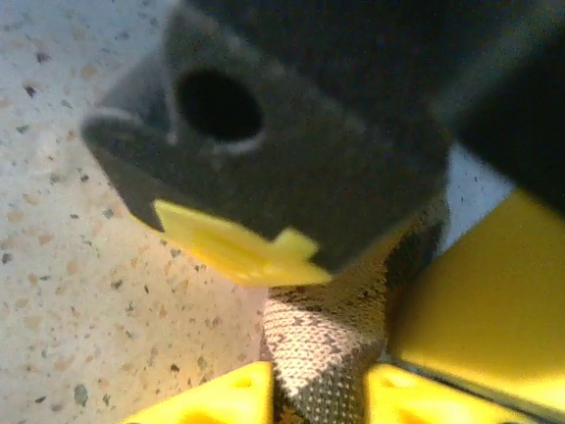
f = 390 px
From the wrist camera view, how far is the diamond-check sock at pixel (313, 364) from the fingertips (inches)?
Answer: 0.4
